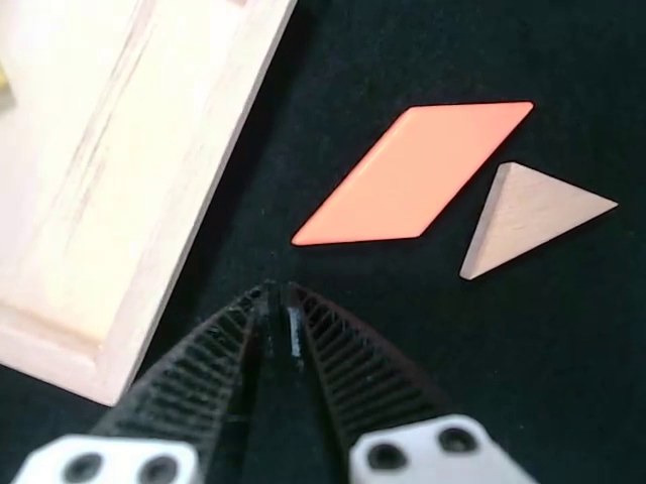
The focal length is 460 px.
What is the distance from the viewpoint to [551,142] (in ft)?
0.455

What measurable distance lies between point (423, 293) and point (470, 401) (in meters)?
0.038

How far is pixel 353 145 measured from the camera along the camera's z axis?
0.133 meters

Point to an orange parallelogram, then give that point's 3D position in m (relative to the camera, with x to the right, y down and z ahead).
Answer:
(414, 170), at (0.027, -0.018, 0.129)

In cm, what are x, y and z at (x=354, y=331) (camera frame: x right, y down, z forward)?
(0.9, 2.3, 11.1)

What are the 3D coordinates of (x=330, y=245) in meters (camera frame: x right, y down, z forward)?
(0.004, 0.003, 0.135)

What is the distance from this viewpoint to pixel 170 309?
132mm

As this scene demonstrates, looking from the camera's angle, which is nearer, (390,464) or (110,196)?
(390,464)

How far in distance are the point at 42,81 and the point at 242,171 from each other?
0.058m

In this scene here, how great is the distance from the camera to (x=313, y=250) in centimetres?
13.4

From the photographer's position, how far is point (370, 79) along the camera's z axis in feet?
0.433

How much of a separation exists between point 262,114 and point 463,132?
57 millimetres

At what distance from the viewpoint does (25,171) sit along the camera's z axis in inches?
4.93

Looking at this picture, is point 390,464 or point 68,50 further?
point 68,50

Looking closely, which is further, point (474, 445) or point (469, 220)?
point (469, 220)

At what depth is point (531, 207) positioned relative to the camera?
133 mm

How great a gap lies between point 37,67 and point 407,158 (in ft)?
0.338

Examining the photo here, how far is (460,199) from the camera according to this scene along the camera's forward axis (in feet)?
0.450
